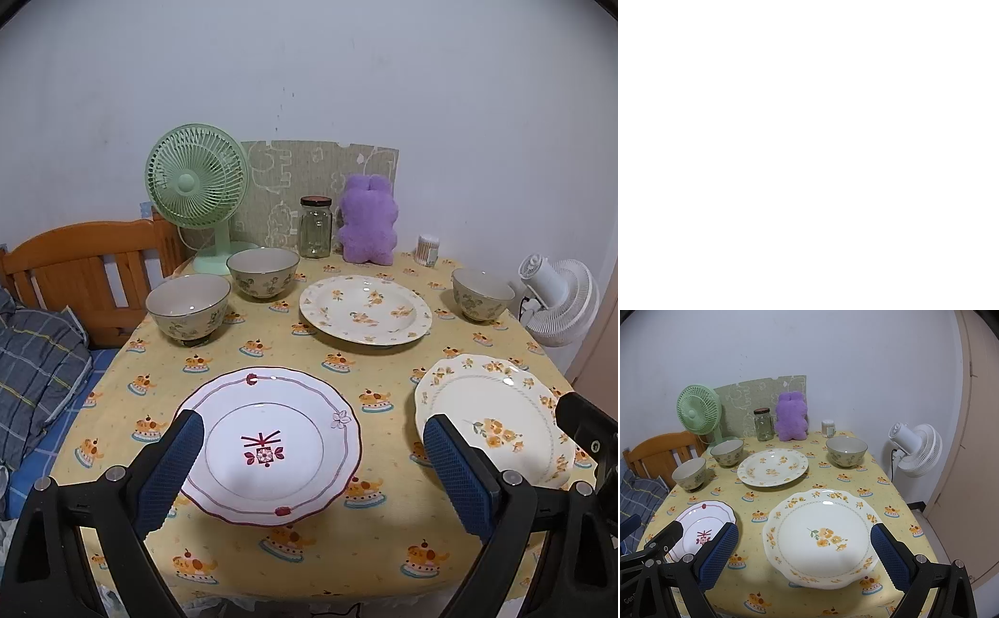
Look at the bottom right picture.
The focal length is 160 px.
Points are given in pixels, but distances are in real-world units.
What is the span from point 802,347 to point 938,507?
1451 millimetres

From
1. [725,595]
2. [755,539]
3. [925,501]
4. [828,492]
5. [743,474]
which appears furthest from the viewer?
[925,501]

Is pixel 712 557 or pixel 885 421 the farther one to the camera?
pixel 885 421

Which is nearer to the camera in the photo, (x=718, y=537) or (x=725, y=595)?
(x=718, y=537)

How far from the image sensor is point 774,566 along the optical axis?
0.186 metres

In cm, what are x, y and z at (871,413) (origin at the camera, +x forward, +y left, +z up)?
(77.9, -32.8, 27.4)

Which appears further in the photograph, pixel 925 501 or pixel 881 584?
pixel 925 501

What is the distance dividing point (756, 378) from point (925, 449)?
841 millimetres

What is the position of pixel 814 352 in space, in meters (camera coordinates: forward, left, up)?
(0.600, -0.027, 0.515)

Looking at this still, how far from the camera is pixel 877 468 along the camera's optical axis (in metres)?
0.486

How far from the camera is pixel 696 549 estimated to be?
22.4cm

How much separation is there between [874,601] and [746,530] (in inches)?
10.76

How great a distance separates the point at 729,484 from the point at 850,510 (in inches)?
13.50

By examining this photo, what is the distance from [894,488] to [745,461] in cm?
44.3

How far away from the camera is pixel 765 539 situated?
22.7 centimetres

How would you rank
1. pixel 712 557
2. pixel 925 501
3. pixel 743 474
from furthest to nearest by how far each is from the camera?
pixel 925 501
pixel 743 474
pixel 712 557

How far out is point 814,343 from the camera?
577 millimetres

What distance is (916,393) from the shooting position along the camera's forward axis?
2.393ft

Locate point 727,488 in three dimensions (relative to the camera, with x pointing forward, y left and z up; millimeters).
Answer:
(402, 229, -67)

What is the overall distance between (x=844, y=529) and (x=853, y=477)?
205 millimetres

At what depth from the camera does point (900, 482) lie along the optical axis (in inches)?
42.75

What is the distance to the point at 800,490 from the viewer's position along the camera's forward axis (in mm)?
398

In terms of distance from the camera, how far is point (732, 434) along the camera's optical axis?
2.433 ft
